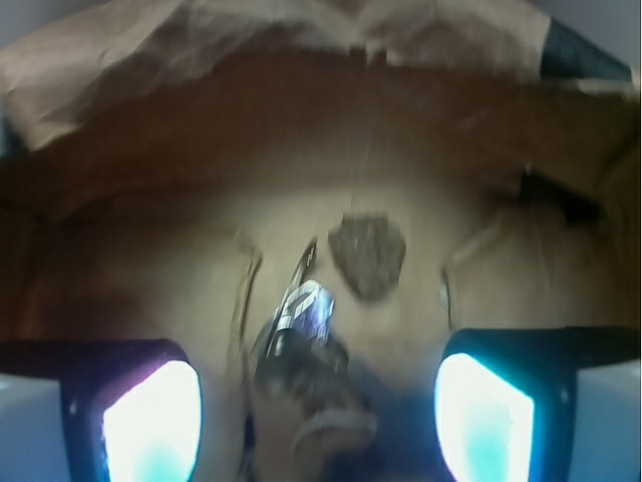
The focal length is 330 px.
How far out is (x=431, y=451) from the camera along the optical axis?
14.3 cm

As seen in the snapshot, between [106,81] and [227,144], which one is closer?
[106,81]

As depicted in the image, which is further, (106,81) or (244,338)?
(244,338)

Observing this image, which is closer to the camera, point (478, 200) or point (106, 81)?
point (106, 81)

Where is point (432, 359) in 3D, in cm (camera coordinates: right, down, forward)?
(6.1, 5.4, 15.5)

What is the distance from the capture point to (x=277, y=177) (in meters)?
0.161

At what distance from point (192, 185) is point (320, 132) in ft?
0.213

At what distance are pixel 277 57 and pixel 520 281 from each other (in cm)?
15.2

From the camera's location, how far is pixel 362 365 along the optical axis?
15.1 cm

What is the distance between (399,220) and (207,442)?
13.6 cm

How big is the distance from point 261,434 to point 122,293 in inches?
3.51

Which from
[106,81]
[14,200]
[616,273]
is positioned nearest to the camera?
[106,81]

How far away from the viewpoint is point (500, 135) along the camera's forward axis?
0.116 meters

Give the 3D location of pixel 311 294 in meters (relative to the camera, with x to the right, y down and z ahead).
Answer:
(0.003, 0.023, 0.156)

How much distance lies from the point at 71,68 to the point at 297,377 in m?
0.134

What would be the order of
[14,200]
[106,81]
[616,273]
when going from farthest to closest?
[616,273] → [14,200] → [106,81]

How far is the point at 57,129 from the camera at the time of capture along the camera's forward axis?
0.065 meters

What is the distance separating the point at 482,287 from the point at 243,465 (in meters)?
0.138

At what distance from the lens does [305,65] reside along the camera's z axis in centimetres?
10.0

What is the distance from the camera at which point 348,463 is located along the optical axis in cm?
14.1

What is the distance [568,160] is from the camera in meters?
0.104

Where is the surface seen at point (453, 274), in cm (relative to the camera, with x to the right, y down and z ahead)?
(7.3, 1.4, 16.1)

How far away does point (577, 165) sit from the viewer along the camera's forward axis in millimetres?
104
